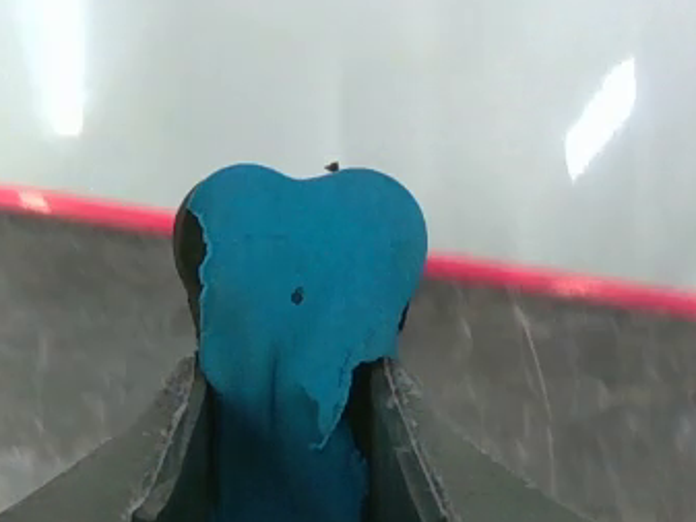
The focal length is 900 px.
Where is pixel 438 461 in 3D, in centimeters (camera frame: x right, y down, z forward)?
(1.0, 2.2, 10.0)

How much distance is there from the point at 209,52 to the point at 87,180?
4.5 centimetres

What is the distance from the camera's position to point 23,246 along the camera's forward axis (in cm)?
24.9

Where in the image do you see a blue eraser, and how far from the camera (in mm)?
(294,376), 129 mm

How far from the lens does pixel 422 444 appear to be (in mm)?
104

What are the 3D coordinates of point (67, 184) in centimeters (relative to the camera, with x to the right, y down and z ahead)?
(-7.1, -1.9, 22.3)

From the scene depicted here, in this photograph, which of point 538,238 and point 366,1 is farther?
point 538,238

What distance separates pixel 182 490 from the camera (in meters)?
0.091

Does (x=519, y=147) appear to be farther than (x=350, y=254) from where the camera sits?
Yes

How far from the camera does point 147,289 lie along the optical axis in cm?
24.9

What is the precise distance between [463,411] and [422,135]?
80mm

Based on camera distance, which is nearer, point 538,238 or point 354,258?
point 354,258

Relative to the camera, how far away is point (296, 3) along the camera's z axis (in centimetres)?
20.7

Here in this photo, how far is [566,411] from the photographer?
9.94 inches

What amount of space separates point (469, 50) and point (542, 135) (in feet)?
0.090

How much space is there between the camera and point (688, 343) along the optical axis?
263 mm

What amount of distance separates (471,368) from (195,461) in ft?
0.527

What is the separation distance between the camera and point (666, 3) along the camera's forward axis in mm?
208
